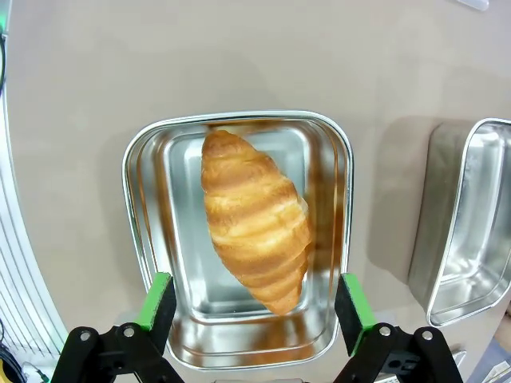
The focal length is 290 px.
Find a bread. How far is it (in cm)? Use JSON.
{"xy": [255, 219], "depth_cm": 16.7}
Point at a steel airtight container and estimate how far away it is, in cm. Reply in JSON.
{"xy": [132, 171], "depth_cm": 15.1}
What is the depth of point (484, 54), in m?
0.188
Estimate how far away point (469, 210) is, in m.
0.238
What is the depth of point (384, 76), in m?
0.194
